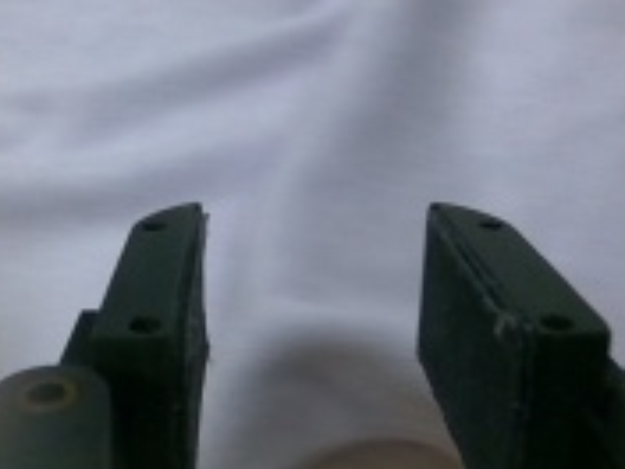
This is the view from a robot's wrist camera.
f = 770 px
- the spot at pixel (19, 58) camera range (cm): 30.7
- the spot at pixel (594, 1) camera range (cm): 25.3
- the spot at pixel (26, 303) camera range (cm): 23.1
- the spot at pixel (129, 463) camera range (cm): 7.6
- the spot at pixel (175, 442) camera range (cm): 7.6
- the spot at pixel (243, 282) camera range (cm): 21.3
